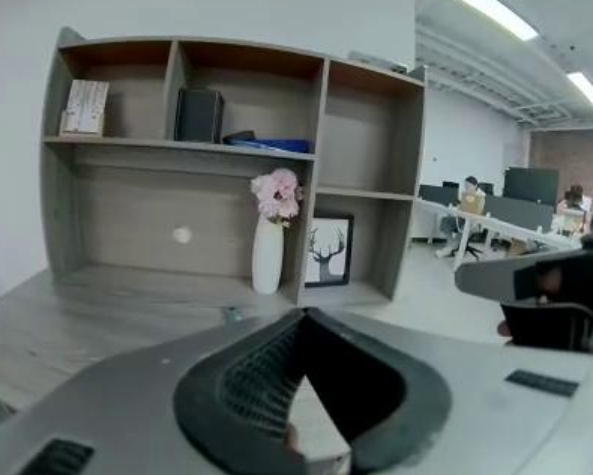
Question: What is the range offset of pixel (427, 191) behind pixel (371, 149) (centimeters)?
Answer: About 245.0 cm further away.

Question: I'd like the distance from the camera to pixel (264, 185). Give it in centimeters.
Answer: I'd say 45.7 cm.

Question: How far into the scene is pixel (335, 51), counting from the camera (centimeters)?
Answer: 47.1 cm from the camera.

